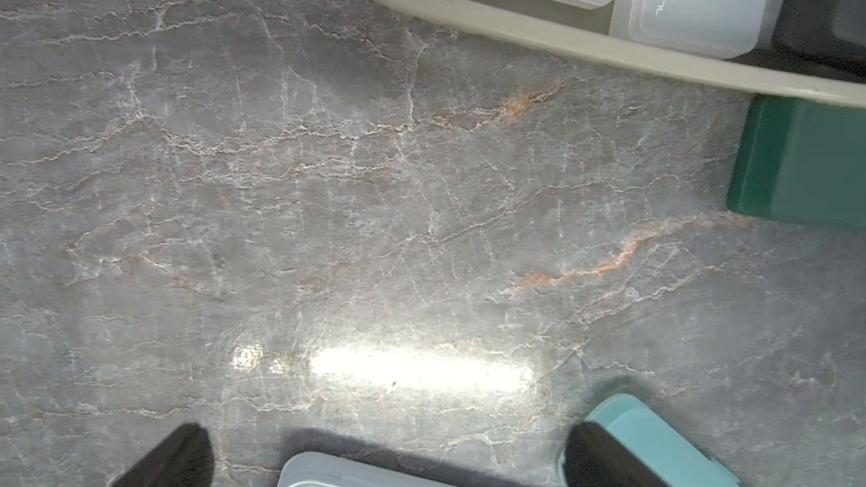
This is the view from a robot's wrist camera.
The end effector reaches the dark green case at [830, 166] with its fingertips after moving 0.25 metres right, 0.01 metres up and 0.15 metres forward.
